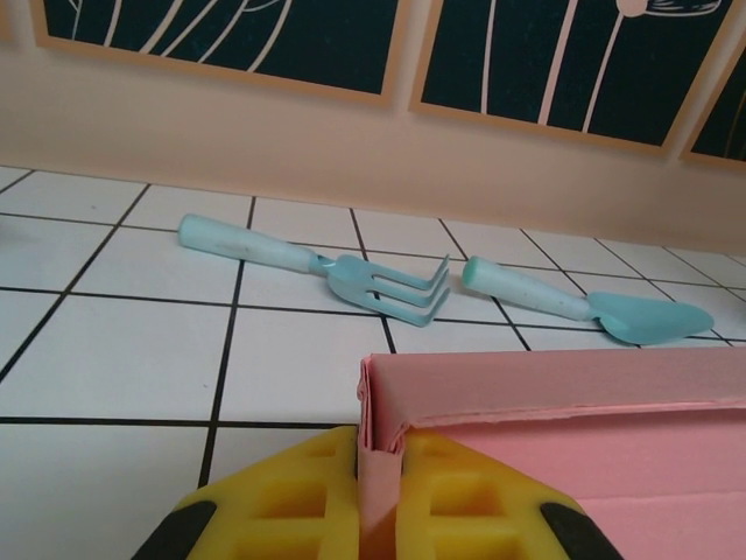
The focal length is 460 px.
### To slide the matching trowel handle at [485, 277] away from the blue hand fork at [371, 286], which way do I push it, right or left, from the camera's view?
right

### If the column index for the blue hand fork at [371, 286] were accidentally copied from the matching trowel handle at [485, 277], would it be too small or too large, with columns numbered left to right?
too large

